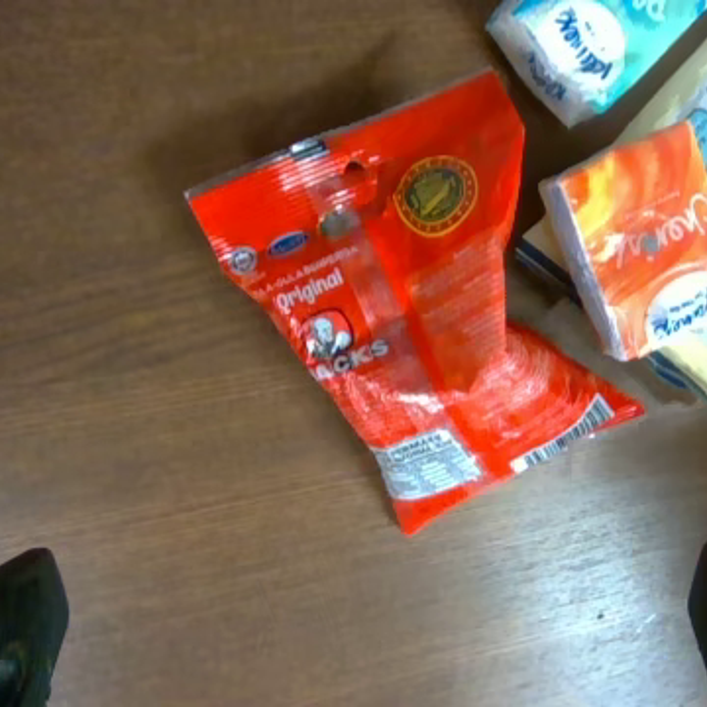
how far should the hand go to the side and up or down to be in front of the red crinkly plastic snack packet at (356, 226)
Answer in centimetres.
Left by 0.8 cm / up by 1.6 cm
After a 5.8 cm push forward along its pointing axis, is the end effector still shy of the red crinkly plastic snack packet at (356, 226)? Answer yes or no.
Yes
